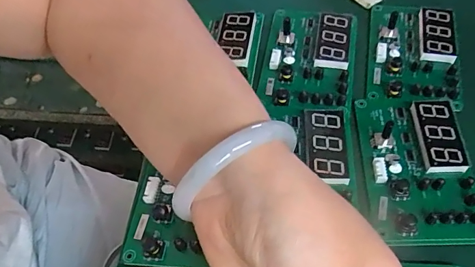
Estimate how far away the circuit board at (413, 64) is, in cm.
34.7
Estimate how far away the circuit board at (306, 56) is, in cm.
34.0
